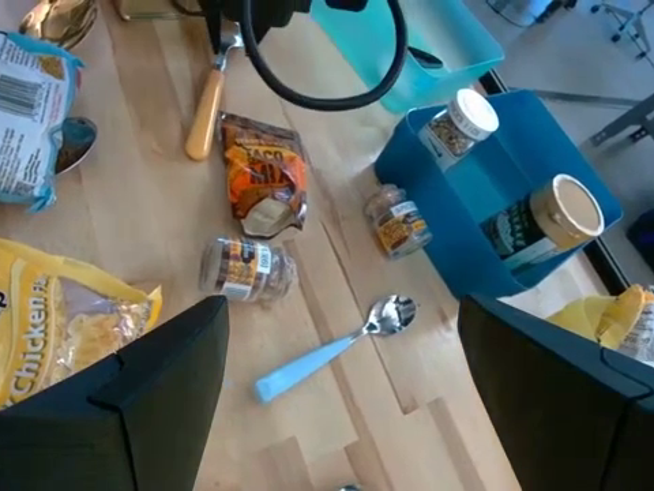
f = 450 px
Q1. For the gold-coloured utensil handle, what's the left/right correction for the gripper (inches)? Answer in JSON. Positive means right.
A1. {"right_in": -4.0}

Q2. Distance the end effector must still advance to draw even with the gold-coloured utensil handle (inches)? Answer in JSON.
A2. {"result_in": 10.2}

